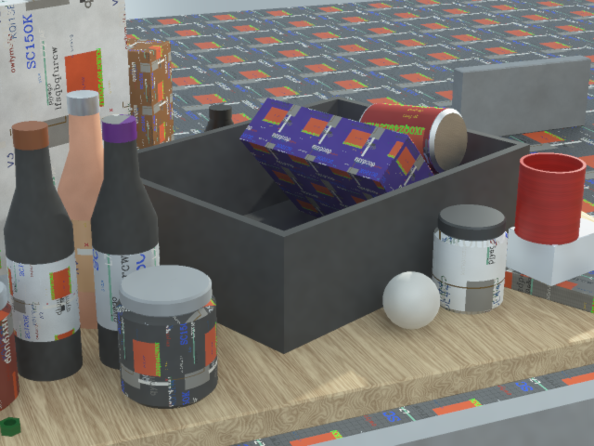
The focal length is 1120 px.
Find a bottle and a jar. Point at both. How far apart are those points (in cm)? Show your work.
Bottle: at (41, 264), depth ≈ 97.3 cm
Jar: at (167, 336), depth ≈ 93.9 cm
Gap across the image ≈ 12.8 cm
Depth gap = 97.3 - 93.9 = 3.4 cm
Straight-line distance = sqrt(gap across the image^2 + depth gap^2) = sqrt(12.8^2 + 3.4^2) = 13.2 cm
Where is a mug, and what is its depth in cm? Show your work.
Location: (549, 198)
Opposite edges: (517, 195), (582, 202)
Apparent size = sqrt((582 - 517)^2 + (202 - 195)^2) = 65 px
True size ≈ 6.5 cm
Distance = focal length * true size / apparent size = 1120 * 6.5 / 65 = 112.0 cm
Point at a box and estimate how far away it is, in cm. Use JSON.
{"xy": [552, 257], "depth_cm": 115.2}
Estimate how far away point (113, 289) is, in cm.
100.6
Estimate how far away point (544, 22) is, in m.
5.644
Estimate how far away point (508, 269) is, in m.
1.203
